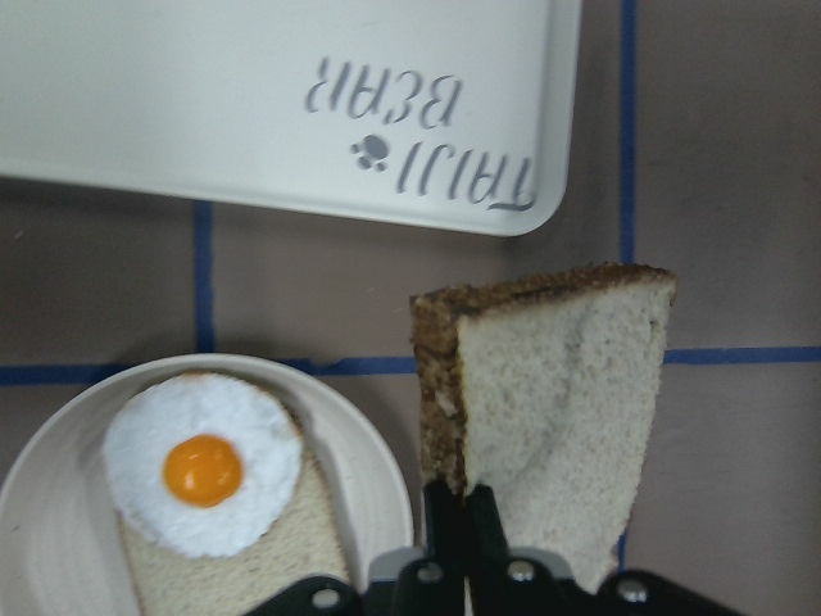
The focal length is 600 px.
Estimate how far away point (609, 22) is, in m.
0.352
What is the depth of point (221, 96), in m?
0.308
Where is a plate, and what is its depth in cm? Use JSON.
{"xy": [64, 567], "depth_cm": 29.6}
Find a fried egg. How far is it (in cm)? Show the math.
Pixel: (203, 449)
Edge pixels: (110, 425), (289, 499)
Size in pixels = sqrt((289 - 110)^2 + (499 - 425)^2) = 194 px
Real size: about 9.3 cm
Distance from the camera = focal length * real size / size in pixels = 600 * 9.3 / 194 = 28.8 cm
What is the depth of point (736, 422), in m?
0.382
